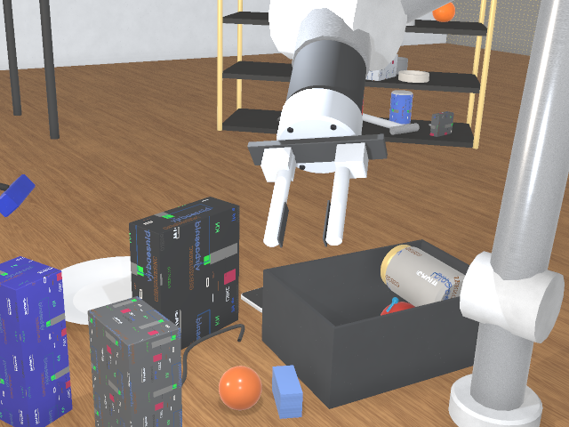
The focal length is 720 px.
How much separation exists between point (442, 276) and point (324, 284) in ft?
0.629

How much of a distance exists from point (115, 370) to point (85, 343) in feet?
1.041

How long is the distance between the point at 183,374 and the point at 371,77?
1515 mm

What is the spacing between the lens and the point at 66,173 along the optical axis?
190.6cm

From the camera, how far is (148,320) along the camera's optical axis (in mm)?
809

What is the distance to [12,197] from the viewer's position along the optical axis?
3.146 ft

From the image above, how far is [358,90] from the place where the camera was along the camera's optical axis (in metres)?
0.587

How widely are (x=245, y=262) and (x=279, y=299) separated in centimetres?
35.9

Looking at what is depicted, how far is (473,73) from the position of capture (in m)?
2.502

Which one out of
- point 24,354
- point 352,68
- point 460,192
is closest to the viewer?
point 352,68

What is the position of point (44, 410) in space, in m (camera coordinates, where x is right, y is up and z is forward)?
(-0.298, -0.244, 0.893)

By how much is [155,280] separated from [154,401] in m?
0.250

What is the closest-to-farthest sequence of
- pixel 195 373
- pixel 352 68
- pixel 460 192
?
pixel 352 68
pixel 195 373
pixel 460 192

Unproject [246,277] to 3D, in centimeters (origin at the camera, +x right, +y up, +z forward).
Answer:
(-7.0, -11.8, 133.5)

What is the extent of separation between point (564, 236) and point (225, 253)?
0.852 m

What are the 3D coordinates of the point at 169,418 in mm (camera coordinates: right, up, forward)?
(-131, -234, 823)

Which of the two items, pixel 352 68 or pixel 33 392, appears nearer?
pixel 352 68

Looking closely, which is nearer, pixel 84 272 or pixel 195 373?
pixel 195 373

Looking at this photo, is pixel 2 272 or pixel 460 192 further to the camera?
pixel 460 192

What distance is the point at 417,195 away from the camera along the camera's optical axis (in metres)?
1.826

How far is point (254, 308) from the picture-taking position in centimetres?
121.9

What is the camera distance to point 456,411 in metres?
0.924

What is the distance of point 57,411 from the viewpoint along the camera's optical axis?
91.3 cm
